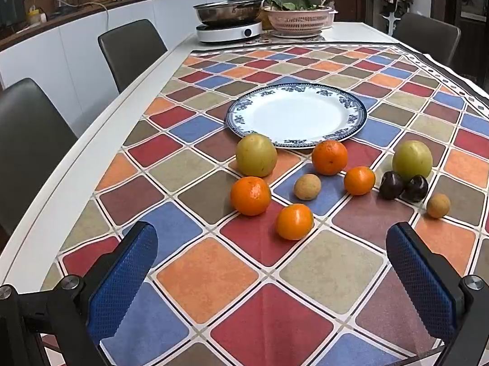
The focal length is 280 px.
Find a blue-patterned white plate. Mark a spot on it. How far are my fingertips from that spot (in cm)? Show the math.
Where the fingertips would meet: at (271, 218), depth ≈ 13.1 cm
Blue-patterned white plate: at (303, 114), depth ≈ 44.0 cm
Forward = object depth - fingertip depth = 44.0 - 13.1 = 30.9 cm
Right of the fingertips ≈ 5.1 cm
Down from the fingertips ≈ -8.4 cm
Distance = √(forward² + right² + down²) = √(30.9² + 5.1² + (-8.4)²) = 32.4 cm
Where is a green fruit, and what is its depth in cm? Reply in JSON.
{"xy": [411, 159], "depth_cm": 27.6}
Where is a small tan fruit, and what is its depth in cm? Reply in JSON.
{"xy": [306, 190], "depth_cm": 27.5}
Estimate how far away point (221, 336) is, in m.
0.168
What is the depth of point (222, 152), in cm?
37.0
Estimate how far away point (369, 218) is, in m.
0.258
